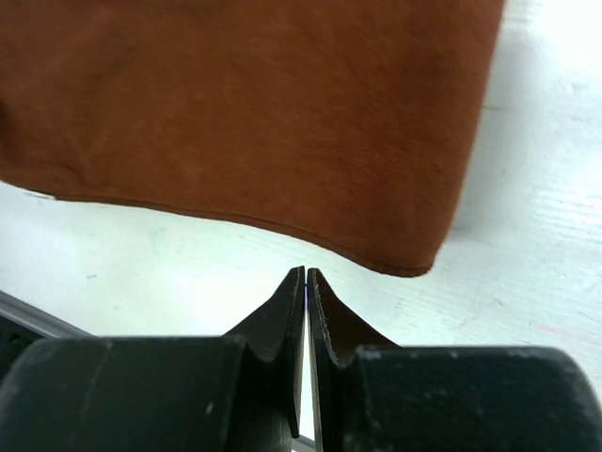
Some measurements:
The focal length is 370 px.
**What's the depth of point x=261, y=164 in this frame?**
Point x=261, y=164 has a depth from the camera of 20.3 centimetres.

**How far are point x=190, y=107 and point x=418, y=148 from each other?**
The segment joining point x=190, y=107 and point x=418, y=148 has a length of 12.8 centimetres.

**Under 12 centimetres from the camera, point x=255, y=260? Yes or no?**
No.

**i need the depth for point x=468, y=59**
Measured from the camera, point x=468, y=59 is 13.9 centimetres away.

